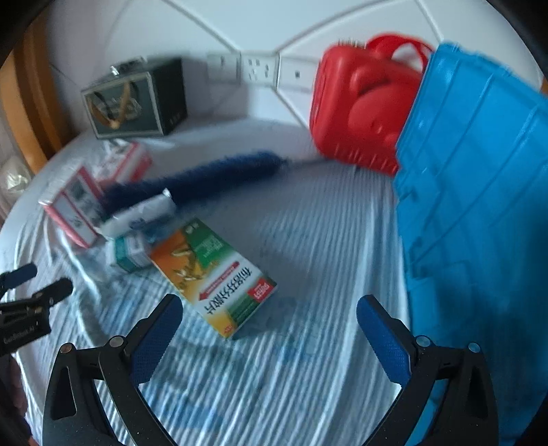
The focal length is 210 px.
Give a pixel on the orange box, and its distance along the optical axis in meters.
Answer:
(212,274), 0.223 meters

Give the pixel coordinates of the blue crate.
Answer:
[480,205]

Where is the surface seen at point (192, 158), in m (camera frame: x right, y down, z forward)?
(-0.161, -0.141, 0.383)

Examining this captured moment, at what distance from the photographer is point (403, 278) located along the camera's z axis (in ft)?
0.82

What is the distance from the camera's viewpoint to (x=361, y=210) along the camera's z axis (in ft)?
1.03

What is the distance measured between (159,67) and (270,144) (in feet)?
1.01

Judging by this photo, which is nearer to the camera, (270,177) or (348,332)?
(348,332)

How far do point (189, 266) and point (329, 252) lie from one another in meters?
0.18

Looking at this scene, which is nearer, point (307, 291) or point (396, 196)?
point (307, 291)

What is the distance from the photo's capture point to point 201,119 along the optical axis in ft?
1.55

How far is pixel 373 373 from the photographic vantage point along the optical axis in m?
0.18

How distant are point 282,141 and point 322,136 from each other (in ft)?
0.30

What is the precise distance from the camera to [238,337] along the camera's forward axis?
0.21 m

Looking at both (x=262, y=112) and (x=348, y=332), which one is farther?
(x=262, y=112)

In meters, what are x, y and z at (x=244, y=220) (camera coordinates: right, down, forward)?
(-0.041, -0.012, 0.300)

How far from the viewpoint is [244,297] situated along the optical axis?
0.21 meters

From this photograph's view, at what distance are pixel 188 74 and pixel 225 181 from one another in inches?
12.63

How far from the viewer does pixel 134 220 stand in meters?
0.23

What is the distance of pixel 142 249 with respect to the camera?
8.91 inches
